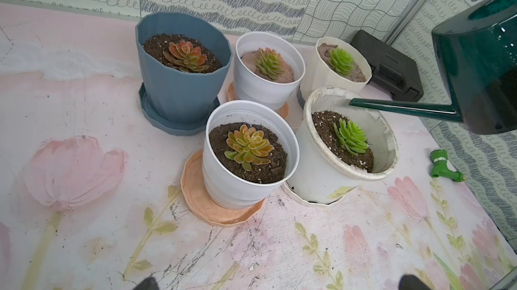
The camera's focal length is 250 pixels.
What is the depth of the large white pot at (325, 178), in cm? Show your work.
Physical size ≈ 16.0 cm
Edge pixels: (297, 139), (397, 158)
Apparent size = sqrt((397 - 297)^2 + (158 - 139)^2) = 102 px
Distance = focal length * physical size / apparent size = 250 * 16.0 / 102 = 39.2 cm
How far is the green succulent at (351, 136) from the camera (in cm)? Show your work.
Physical size ≈ 5.8 cm
Edge pixels: (339, 124), (365, 151)
Apparent size = sqrt((365 - 339)^2 + (151 - 124)^2) = 37 px
Distance = focal length * physical size / apparent size = 250 * 5.8 / 37 = 39.2 cm
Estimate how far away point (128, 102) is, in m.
0.421
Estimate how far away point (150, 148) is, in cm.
39.4
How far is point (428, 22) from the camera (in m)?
0.811
